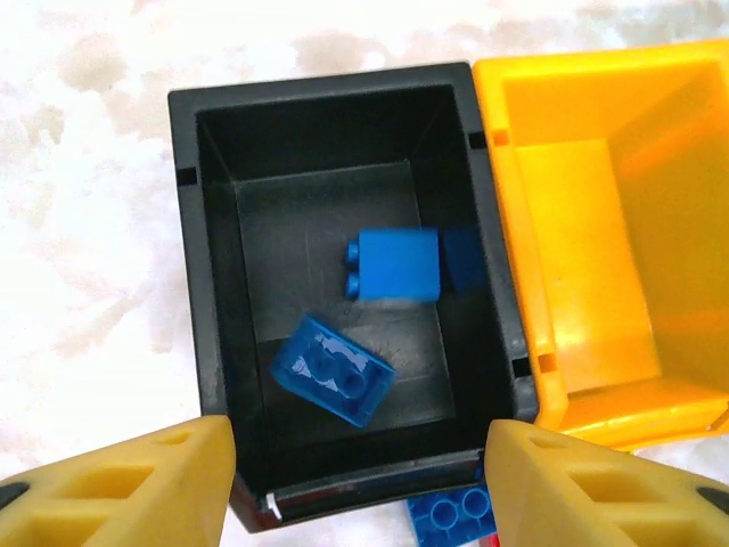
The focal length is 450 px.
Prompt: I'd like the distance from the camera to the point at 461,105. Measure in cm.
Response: about 17.8 centimeters

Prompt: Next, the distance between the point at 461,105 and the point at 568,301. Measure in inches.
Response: about 5.3 inches

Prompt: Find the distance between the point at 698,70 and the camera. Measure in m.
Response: about 0.200 meters

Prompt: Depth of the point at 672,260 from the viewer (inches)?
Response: about 9.0 inches

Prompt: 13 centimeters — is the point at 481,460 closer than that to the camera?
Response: no

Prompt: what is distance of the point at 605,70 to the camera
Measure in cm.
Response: about 18.7 centimeters

